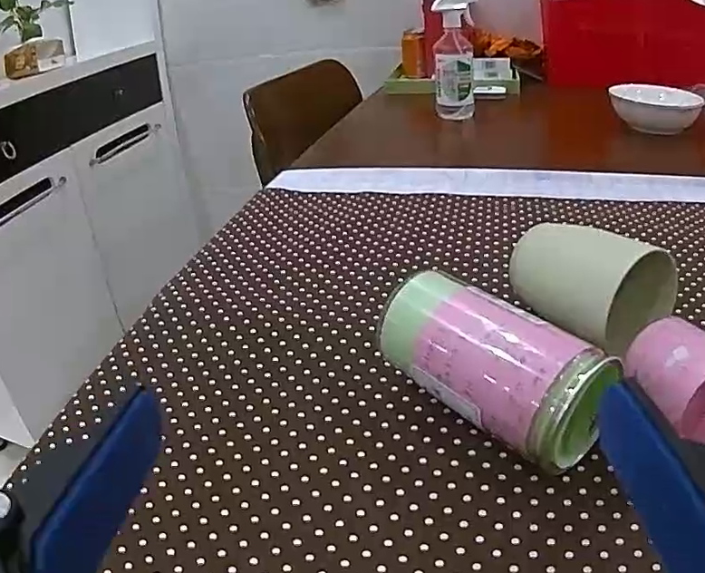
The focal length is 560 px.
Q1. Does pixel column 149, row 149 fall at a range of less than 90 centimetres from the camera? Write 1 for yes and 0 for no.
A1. 0

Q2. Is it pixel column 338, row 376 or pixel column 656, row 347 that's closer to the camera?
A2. Pixel column 656, row 347.

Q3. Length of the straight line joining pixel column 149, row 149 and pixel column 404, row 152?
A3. 100.7 centimetres.

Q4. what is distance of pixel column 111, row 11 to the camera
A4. 142.7 centimetres.

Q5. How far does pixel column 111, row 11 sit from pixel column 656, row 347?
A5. 169.4 centimetres.

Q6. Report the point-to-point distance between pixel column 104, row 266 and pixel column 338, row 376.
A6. 116.1 centimetres.

